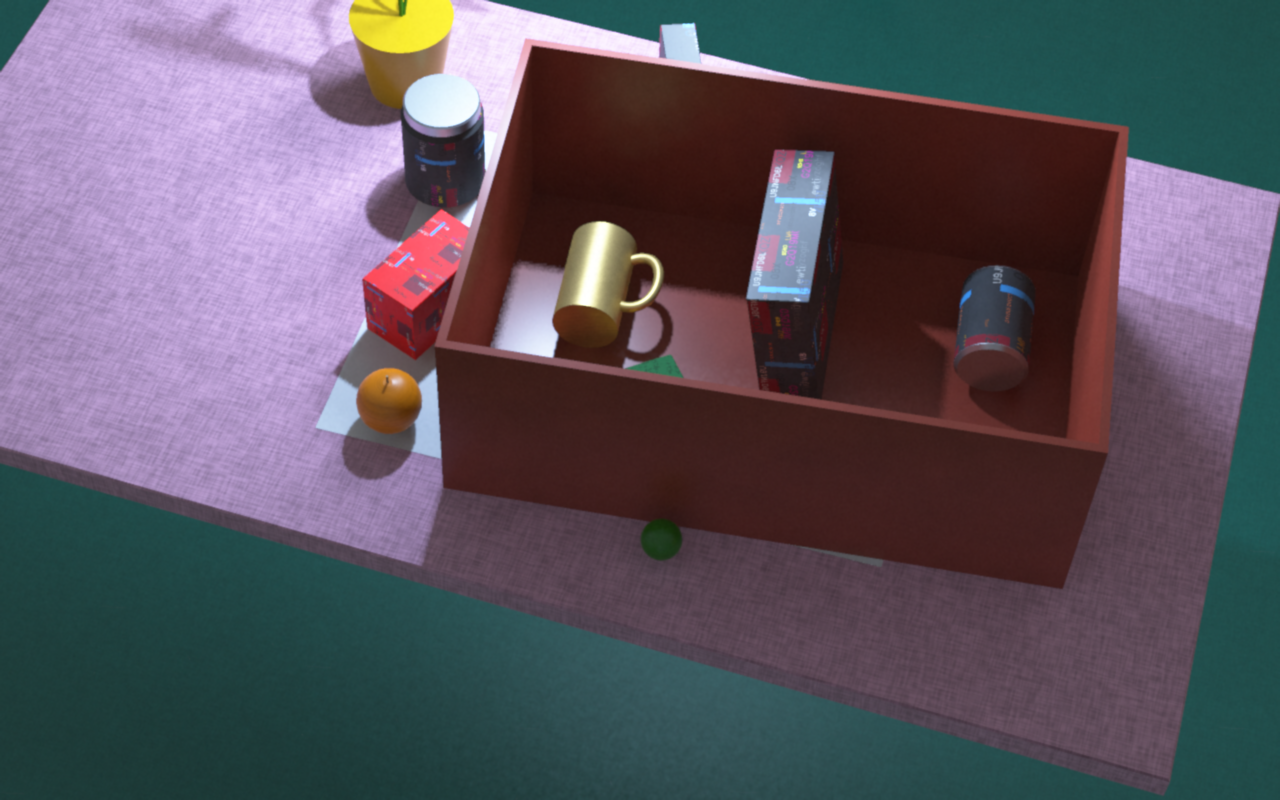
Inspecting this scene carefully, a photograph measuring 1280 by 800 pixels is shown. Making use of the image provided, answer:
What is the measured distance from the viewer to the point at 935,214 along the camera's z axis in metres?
2.381

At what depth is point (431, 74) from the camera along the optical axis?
8.195 feet

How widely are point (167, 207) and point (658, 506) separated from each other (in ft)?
2.126

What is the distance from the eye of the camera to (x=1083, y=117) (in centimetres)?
380.8

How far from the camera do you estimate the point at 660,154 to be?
238.1 centimetres

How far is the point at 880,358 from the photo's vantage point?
2341 millimetres

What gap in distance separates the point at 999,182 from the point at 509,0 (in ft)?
5.798

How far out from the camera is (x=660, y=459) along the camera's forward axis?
6.992 ft

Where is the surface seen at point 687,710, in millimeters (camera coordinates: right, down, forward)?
(64, 418, 3108)

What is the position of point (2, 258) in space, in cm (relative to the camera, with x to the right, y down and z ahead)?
(-66.0, -14.6, 238.7)

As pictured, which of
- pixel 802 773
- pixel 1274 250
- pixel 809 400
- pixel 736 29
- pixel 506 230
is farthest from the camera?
pixel 736 29

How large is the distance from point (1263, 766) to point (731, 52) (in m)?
1.495

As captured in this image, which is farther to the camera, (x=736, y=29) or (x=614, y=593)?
(x=736, y=29)

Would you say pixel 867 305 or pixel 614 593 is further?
pixel 867 305

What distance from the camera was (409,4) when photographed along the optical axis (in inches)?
97.97

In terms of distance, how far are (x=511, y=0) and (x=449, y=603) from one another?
1.211 m

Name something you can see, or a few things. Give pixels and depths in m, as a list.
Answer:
- can (995, 328): 2.275 m
- box (796, 274): 2.184 m

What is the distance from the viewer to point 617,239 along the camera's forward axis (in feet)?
7.685
